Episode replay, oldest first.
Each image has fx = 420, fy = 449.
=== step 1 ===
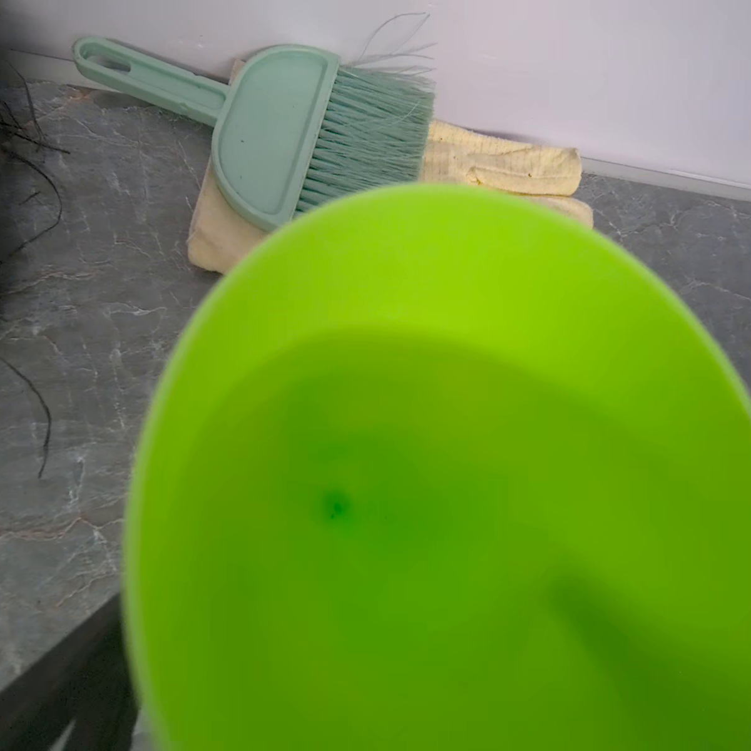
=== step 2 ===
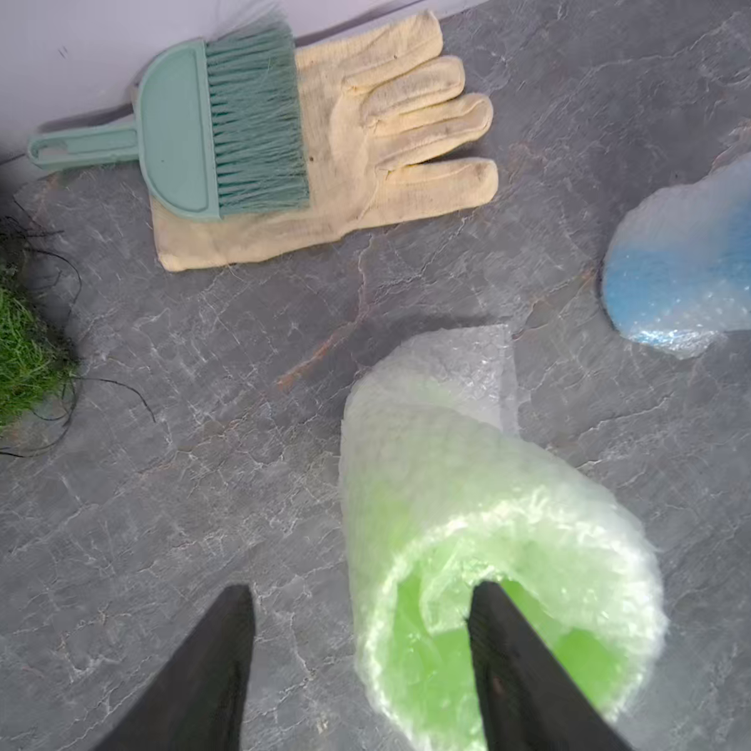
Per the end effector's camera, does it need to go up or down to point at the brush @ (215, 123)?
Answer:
Up
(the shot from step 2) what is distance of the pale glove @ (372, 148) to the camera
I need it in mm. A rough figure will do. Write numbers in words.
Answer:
Two hundred ninety-six millimetres
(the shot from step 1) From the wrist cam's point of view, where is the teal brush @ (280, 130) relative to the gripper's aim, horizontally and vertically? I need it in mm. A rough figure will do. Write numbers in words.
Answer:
Thirty-nine millimetres to the left and ninety-four millimetres up
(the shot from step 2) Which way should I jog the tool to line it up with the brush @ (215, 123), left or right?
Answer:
Left
